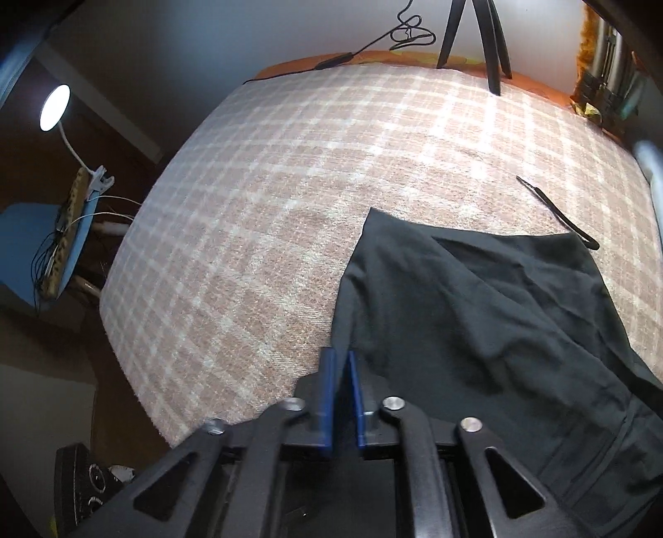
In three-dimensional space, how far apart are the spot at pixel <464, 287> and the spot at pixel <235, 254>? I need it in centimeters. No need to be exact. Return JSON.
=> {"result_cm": 20}
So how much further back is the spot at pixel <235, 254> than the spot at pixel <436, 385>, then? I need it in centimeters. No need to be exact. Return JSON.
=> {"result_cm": 10}
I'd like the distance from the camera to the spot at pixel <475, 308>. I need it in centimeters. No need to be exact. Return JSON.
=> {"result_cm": 14}
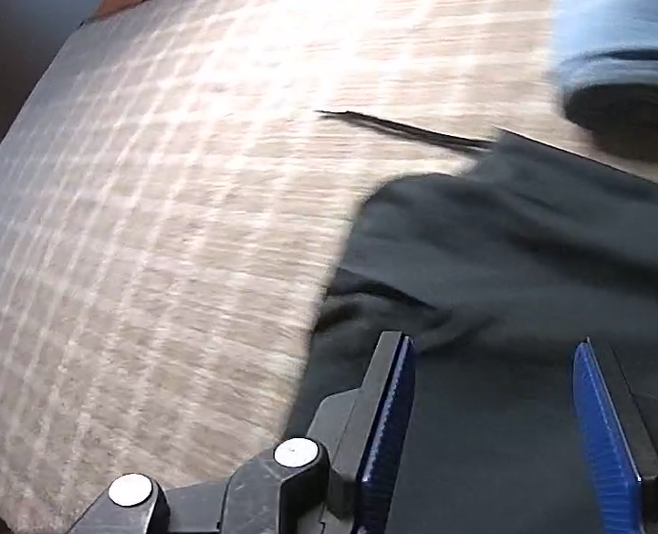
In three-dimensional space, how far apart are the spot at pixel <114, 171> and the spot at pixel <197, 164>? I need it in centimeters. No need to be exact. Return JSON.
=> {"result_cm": 11}
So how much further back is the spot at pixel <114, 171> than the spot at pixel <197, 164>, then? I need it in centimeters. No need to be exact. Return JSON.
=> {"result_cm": 6}
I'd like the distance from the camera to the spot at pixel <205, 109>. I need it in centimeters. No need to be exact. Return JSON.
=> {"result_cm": 43}
